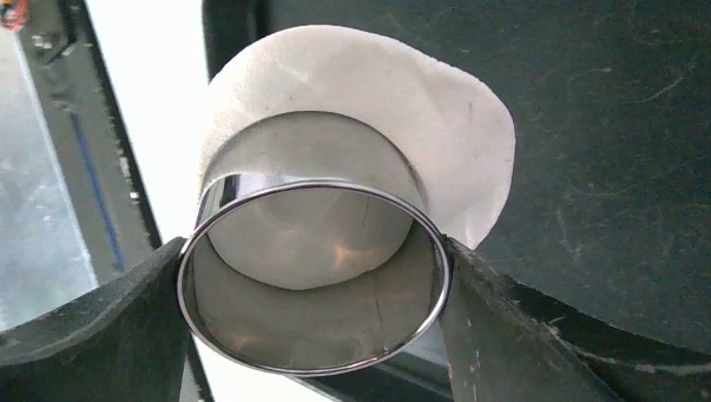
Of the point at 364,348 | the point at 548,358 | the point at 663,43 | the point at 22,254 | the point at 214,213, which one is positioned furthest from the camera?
the point at 22,254

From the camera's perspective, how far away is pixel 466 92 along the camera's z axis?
137 millimetres

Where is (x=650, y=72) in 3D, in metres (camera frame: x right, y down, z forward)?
(0.098, -0.043, 0.174)

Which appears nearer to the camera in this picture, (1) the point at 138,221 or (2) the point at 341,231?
(2) the point at 341,231

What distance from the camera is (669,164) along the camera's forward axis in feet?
0.586

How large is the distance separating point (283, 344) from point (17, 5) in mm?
439

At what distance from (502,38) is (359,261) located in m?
0.109

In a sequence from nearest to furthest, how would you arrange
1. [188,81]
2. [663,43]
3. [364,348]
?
[364,348], [663,43], [188,81]

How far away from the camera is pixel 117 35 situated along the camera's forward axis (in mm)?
361

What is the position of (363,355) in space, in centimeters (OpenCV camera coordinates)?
(0.2, 4.2, 13.9)

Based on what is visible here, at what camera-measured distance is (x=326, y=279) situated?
0.504 feet

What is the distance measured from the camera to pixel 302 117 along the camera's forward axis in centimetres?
13.1

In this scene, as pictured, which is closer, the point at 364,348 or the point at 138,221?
the point at 364,348

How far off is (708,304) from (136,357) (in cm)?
18.5

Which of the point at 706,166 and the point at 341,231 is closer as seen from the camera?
the point at 341,231

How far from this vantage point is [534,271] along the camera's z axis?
21.7cm

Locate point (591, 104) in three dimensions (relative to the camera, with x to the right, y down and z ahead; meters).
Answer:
(0.084, -0.035, 0.188)

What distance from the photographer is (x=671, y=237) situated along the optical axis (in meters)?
0.184

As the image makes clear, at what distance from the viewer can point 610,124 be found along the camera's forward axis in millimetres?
186

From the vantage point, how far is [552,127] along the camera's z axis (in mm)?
197

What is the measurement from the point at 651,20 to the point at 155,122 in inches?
12.14

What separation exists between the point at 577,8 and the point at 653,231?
8.3 cm
